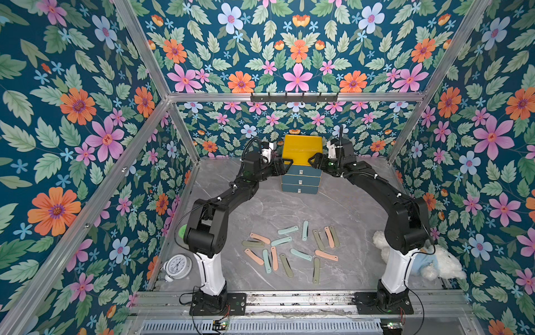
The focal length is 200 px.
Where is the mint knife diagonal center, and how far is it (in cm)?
(293, 250), 87.8 cm
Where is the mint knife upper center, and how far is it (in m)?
(295, 228), 0.938 m
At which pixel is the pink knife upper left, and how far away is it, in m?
(257, 236), 0.913 m
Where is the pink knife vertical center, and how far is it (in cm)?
(273, 248), 88.0 cm
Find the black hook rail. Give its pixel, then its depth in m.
(269, 99), 0.936 m
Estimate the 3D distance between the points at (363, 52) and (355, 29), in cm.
9.7
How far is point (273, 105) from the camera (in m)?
1.000
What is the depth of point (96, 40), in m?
0.624
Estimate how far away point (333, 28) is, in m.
0.749
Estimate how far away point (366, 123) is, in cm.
108.2
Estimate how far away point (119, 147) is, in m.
0.711
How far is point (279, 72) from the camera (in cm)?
87.2
